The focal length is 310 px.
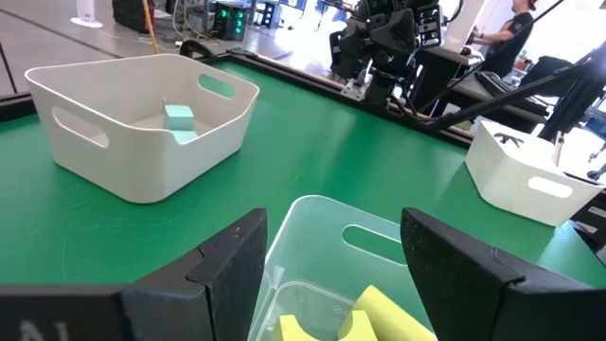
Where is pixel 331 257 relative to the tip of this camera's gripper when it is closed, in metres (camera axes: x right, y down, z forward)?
(0.011, 0.048, 0.137)

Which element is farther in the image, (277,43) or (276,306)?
(277,43)

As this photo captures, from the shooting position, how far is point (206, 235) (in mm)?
271

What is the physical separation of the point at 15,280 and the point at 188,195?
0.458 feet

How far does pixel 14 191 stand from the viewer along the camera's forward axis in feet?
0.832

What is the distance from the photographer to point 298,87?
0.708 metres

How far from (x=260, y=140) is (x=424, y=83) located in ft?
2.683

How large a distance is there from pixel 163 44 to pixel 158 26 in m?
0.631

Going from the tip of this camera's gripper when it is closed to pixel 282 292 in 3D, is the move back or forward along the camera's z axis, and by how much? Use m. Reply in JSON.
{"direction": "forward", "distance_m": 0.133}

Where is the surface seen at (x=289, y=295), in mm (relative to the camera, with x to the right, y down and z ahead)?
(-13, 96, 242)

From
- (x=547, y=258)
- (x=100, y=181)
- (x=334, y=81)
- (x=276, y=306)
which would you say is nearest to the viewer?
(x=276, y=306)

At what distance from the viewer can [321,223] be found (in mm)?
230

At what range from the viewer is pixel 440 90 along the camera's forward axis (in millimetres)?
1046

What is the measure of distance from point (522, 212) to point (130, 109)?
56.5cm

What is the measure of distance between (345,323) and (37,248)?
0.224 meters

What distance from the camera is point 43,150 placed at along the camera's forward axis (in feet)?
0.997

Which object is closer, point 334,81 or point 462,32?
point 334,81

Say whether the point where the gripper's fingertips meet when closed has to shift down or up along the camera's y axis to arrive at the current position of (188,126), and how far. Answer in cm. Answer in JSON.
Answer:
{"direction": "up", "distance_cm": 7.4}

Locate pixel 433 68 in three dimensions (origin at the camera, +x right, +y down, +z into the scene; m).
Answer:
(0.433, -0.355, 1.034)

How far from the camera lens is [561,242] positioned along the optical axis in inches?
17.09

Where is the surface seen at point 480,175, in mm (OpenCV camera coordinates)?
(285, 4, 496)

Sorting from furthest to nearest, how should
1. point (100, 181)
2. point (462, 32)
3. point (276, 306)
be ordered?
point (462, 32) → point (100, 181) → point (276, 306)

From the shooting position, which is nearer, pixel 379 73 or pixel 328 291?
pixel 328 291

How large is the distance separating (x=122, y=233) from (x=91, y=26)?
159.89 inches

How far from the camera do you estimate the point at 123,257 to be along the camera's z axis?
0.231m

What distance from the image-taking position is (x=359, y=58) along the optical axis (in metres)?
0.490

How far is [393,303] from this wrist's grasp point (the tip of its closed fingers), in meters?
0.146
